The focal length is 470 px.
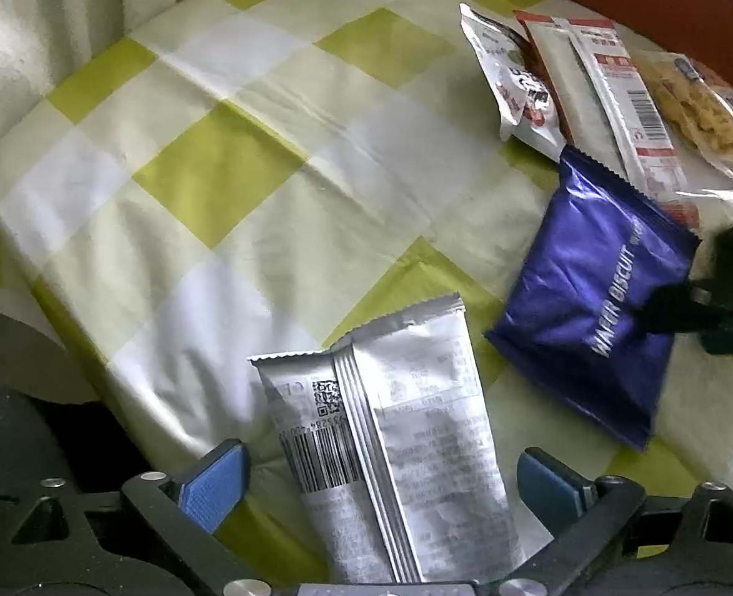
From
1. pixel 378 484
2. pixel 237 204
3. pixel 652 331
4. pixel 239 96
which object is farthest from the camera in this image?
pixel 239 96

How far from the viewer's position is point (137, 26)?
0.714ft

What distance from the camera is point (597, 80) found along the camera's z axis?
194 millimetres

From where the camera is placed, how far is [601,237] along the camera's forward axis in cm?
16.3

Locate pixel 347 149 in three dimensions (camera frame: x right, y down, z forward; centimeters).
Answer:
(-0.8, -6.2, 18.9)

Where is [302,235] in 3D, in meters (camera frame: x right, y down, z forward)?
(-0.024, -0.023, 0.173)

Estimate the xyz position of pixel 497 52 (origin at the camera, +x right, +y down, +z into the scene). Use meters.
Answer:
(0.063, -0.123, 0.203)

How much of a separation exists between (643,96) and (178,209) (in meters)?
0.227

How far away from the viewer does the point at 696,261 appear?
17.7 centimetres

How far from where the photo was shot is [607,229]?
164 millimetres

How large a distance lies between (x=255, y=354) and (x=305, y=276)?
0.033 m

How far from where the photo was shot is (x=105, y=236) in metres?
0.167

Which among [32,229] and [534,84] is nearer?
[32,229]

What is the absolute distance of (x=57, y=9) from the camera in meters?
0.178

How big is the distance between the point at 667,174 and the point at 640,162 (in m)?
0.016

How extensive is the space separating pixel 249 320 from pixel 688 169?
230 millimetres

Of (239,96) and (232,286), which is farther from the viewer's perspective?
(239,96)

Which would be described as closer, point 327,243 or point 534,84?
point 327,243

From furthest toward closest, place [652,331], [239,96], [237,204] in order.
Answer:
[239,96] → [237,204] → [652,331]

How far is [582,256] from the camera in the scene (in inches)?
6.29

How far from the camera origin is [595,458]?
14.8 centimetres

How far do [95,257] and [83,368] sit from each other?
0.043 m
